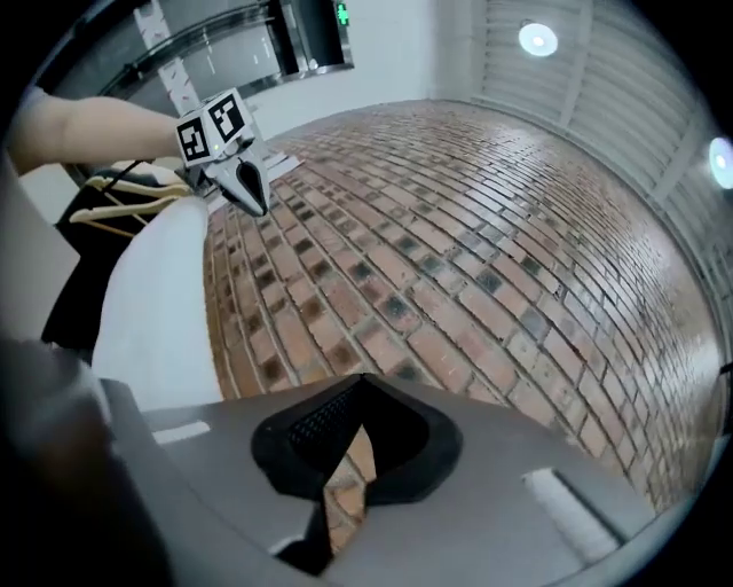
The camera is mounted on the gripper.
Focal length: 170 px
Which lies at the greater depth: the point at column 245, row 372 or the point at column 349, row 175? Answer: The point at column 349, row 175, it's more distant.
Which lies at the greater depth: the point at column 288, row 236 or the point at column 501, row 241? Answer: The point at column 288, row 236, it's more distant.
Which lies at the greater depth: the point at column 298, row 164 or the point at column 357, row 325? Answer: The point at column 298, row 164, it's more distant.
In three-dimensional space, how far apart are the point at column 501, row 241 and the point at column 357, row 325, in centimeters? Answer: Approximately 37.2 cm.
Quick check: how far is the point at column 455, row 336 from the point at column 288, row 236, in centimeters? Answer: My estimate is 45.7 cm.
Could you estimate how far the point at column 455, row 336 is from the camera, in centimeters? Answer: Looks like 25.9 cm.
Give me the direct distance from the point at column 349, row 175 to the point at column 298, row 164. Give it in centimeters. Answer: Straight line: 38.3 cm.
